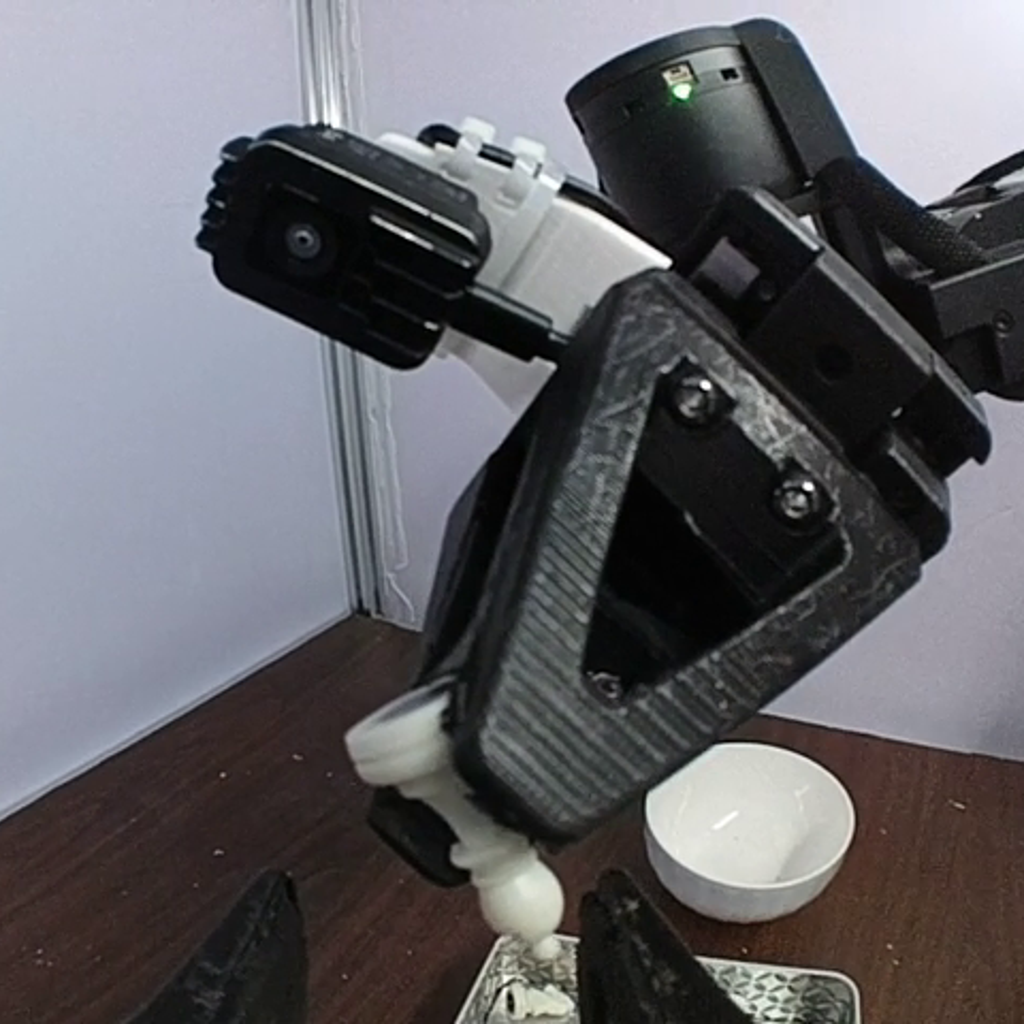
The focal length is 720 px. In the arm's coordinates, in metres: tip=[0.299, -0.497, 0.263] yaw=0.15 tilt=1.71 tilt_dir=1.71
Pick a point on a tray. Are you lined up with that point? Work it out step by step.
Tray: at (769, 993)
Spot straight below the gripper: below the image
Gap right in the image ≈ 0.135 m
Gap up in the image ≈ 0.115 m
Image right, in the arm's axes = (cos(yaw), sin(yaw)) = (cos(0.15), sin(0.15)) = (0.989, 0.149)
Image up, in the arm's axes = (-sin(yaw), cos(yaw)) = (-0.149, 0.989)
Move = gap right * image right + gap up * image up = 0.135 * (0.989, 0.149) + 0.115 * (-0.149, 0.989) = (0.116, 0.134) m
Goal = tip + move = (0.299, -0.497) + (0.116, 0.134) = (0.415, -0.363) m
Length of the move = sqrt(0.116^2 + 0.134^2) = 0.177 m
Lined up (within 0.02 m)? 0.177 >= 0.02, so no
